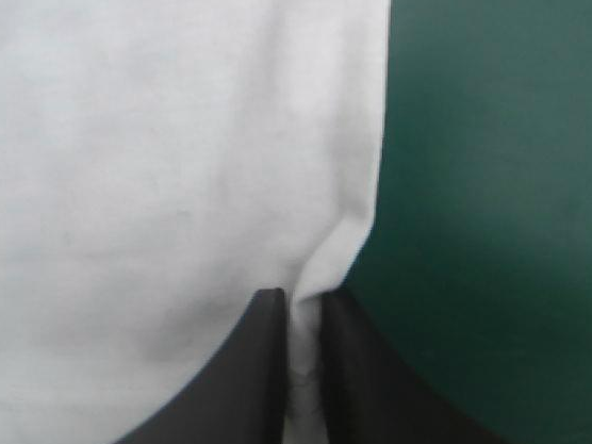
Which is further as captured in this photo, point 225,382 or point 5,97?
point 5,97

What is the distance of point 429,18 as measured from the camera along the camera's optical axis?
10.6 cm

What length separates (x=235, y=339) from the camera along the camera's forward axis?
0.10 m

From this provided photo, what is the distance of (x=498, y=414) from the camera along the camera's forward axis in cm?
12.5

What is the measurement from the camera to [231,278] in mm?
125

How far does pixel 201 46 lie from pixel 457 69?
0.185 ft

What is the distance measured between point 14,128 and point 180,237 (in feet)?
0.16

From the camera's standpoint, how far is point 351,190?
4.60 inches

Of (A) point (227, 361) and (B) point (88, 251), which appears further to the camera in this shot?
(B) point (88, 251)

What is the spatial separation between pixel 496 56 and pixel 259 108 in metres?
0.05

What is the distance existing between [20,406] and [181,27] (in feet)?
0.34

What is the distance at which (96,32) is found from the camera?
119 millimetres

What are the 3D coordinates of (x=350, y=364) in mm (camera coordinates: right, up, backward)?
(9, -23, -88)

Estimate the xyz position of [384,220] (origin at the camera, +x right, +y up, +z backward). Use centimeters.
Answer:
(2.0, 0.0, -11.8)

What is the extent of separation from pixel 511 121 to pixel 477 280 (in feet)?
0.12

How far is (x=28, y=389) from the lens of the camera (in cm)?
13.9

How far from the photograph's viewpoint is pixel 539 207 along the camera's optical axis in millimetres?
113

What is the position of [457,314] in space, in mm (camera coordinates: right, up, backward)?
(36, -21, -121)

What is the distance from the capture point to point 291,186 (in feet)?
0.39

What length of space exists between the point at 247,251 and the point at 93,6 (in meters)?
0.07

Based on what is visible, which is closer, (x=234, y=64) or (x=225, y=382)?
(x=225, y=382)
